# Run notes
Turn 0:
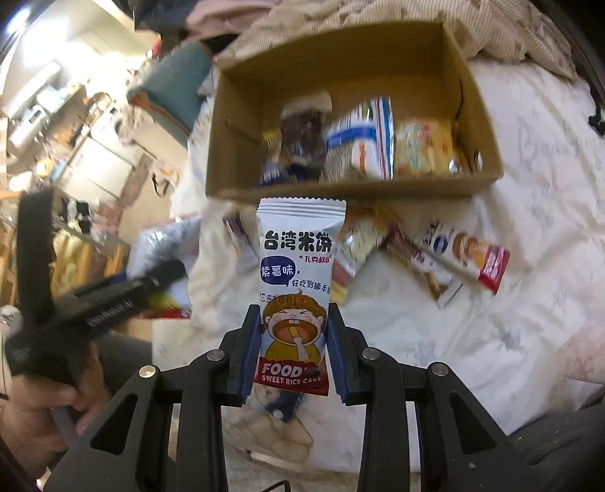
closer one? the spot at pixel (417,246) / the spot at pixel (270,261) The spot at pixel (270,261).
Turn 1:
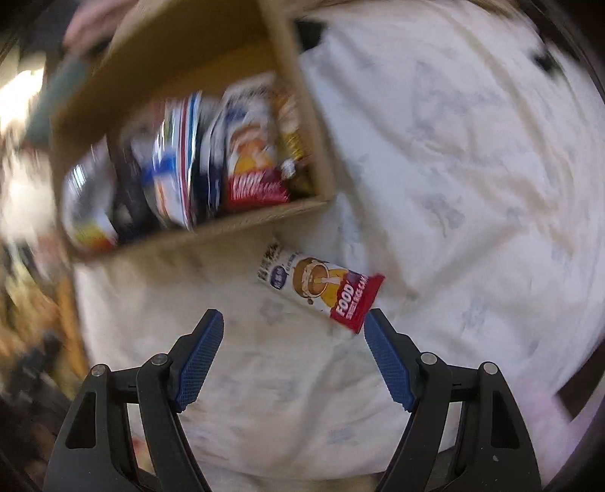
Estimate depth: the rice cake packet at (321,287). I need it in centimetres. About 15.6 centimeters.
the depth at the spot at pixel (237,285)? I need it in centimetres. About 19.3 centimeters.
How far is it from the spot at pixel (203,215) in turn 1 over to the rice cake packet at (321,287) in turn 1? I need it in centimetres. About 9.6 centimeters.
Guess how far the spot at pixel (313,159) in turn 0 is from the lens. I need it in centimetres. About 23.2 centimeters.
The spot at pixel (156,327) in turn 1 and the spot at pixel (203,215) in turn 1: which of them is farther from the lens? The spot at pixel (156,327) in turn 1.
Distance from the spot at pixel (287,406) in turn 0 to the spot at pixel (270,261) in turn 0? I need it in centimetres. About 17.3 centimeters.
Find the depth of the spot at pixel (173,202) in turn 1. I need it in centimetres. About 14.9 centimeters.
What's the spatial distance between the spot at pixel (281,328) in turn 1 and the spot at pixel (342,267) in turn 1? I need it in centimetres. About 6.8 centimeters.
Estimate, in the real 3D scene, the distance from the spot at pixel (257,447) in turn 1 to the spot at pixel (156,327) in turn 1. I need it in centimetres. About 16.5 centimeters.
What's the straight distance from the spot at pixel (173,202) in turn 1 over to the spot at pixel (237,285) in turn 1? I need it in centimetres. About 8.6 centimeters.
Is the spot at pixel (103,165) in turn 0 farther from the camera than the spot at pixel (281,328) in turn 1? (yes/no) Yes.
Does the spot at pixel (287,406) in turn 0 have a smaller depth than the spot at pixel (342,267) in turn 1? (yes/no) No.
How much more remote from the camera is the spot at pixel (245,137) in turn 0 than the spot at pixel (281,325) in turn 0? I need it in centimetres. About 19.0 centimeters.
